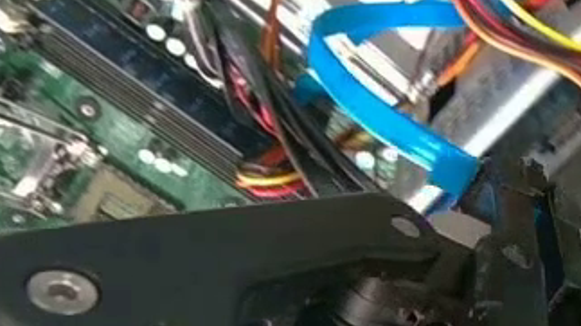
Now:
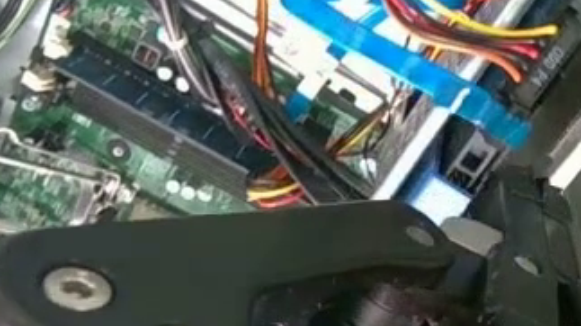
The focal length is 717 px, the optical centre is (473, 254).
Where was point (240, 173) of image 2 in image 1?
[228, 153]
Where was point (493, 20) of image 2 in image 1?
[573, 33]
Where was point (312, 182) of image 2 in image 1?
[314, 174]
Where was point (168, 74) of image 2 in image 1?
[160, 34]
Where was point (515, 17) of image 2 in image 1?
out of view
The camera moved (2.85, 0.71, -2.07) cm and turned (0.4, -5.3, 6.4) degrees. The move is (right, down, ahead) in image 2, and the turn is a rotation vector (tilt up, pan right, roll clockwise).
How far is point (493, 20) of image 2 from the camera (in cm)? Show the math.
Match in image 1: (573, 33)
Lens distortion: small
Corrected for the turn = (573, 33) rotated by (-0.4, 5.3, -6.4) degrees = (616, 21)
Shift in x = 616 − 493 = 123 px
Pixels from centre = 616 − 473 = 143 px
Depth = (focal length × move right − pixels from centre × move ahead) / shift = (717 × 2.85 − 143 × (-2.07)) / 123 = (2043.45 − (-296.01)) / 123 = 2339.46 / 123 = 19.0 cm
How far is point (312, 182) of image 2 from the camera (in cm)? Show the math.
Match in image 1: (314, 174)
Lens distortion: small
Corrected for the turn = (314, 174) rotated by (-0.4, 5.3, -6.4) degrees = (375, 195)
Shift in x = 375 − 312 = 63 px
Pixels from centre = 375 − 473 = -98 px
Depth = (focal length × move right − pixels from centre × move ahead) / shift = (717 × 2.85 − (-98) × (-2.07)) / 63 = (2043.45 − 202.86) / 63 = 1840.59 / 63 = 29.2 cm
